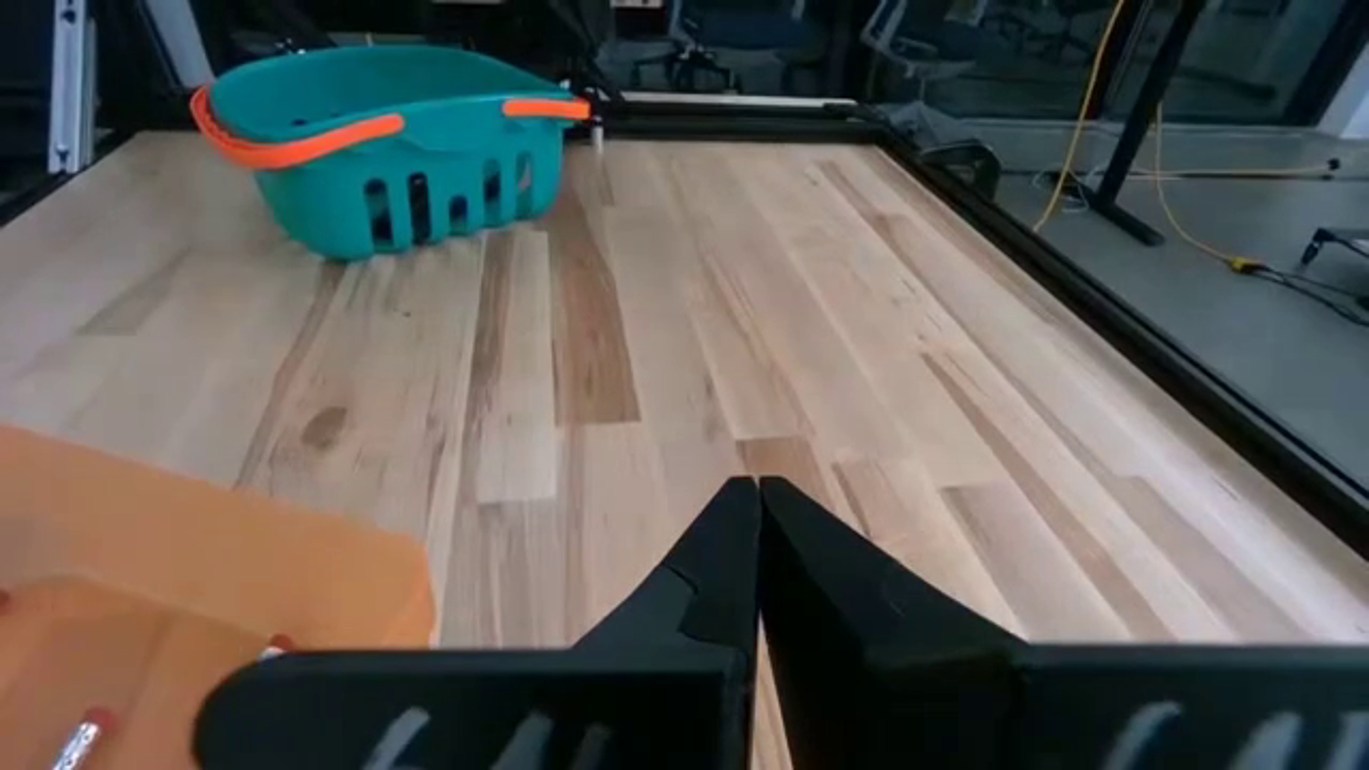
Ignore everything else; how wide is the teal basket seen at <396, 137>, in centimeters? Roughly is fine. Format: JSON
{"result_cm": 21}
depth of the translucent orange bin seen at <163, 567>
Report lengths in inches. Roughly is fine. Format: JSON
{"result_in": 10}
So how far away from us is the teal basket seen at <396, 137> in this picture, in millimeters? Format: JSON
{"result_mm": 416}
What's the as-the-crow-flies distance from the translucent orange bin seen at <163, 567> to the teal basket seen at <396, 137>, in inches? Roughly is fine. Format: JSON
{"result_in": 11}
